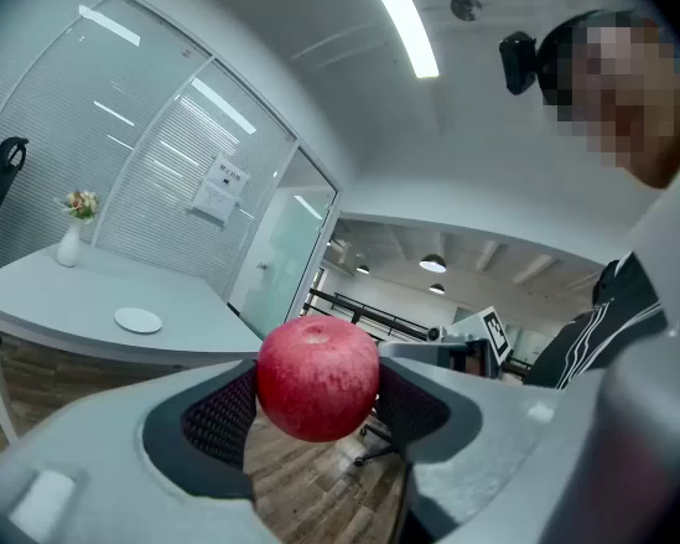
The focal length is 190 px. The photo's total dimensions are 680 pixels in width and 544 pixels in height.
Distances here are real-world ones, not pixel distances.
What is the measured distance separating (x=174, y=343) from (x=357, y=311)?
198.7 centimetres

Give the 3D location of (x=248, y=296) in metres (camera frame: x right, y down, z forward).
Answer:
(-1.023, 0.282, 1.941)

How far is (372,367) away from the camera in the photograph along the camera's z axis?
0.275 ft

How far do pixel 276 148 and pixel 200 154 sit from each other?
753mm

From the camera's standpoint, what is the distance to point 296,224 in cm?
220.3

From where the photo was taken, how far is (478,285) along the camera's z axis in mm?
6018

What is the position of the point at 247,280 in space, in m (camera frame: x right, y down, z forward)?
(-1.002, 0.097, 1.877)

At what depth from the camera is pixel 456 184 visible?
1914mm

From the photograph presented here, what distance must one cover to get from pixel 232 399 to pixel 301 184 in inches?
92.17

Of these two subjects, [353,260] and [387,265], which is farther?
[387,265]

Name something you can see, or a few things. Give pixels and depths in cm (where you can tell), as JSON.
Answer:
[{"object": "apple", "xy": [317, 379], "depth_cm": 7.2}, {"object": "plate", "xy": [138, 320]}]

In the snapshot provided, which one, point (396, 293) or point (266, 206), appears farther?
point (396, 293)

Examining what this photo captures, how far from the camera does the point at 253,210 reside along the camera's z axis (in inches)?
61.51

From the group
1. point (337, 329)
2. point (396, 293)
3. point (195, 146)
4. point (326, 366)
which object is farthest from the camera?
point (396, 293)

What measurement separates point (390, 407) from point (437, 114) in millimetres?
3196

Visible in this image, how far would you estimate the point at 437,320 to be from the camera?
6268 mm

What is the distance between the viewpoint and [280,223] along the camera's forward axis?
6.613ft

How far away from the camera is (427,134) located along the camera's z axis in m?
2.30
